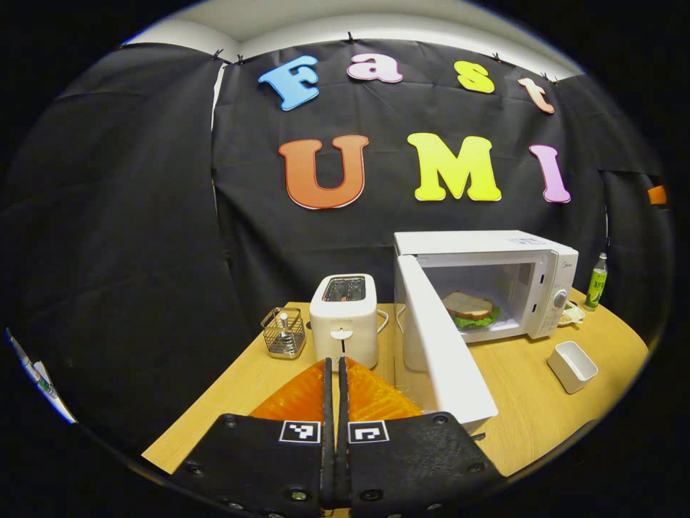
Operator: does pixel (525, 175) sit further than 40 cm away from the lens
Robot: Yes
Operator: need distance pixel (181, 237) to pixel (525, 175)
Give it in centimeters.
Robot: 121.4 cm
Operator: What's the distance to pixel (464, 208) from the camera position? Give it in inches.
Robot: 27.2 in
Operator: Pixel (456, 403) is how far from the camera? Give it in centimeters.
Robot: 8.0 cm
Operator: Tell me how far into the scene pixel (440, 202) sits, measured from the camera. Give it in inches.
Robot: 27.4 in
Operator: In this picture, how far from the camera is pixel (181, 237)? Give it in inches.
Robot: 21.9 in
